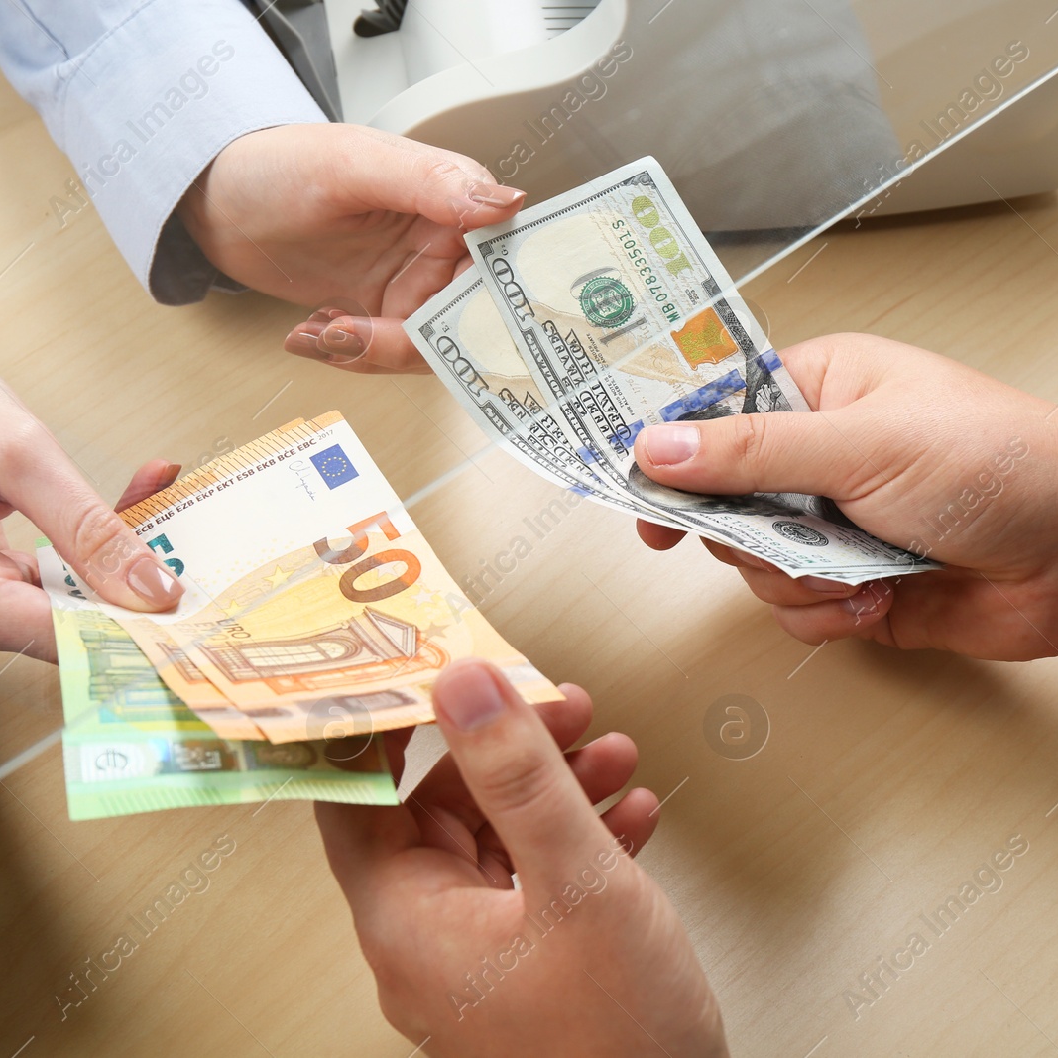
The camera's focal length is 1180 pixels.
**Question:** Range to the green euro banknote @ 177,745, in inches? Leave out the unit.
**Answer:** 14

